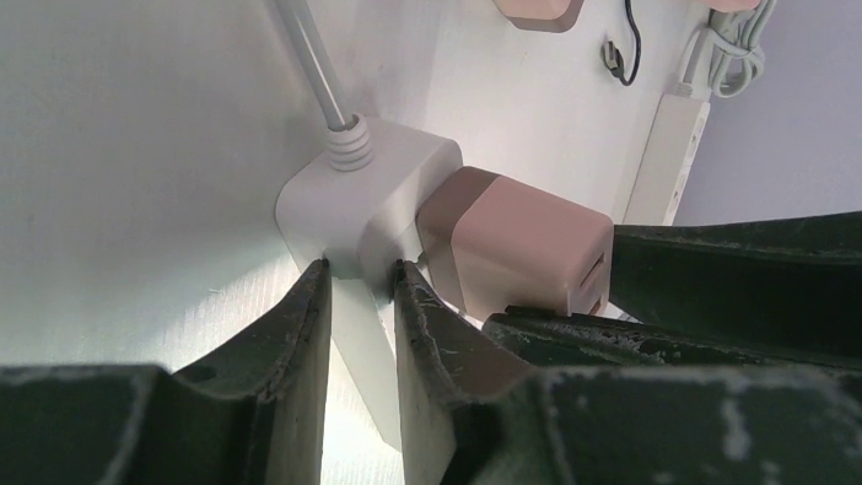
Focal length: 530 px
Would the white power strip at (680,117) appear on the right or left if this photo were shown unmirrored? Right
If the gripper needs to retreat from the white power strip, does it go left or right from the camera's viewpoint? Left
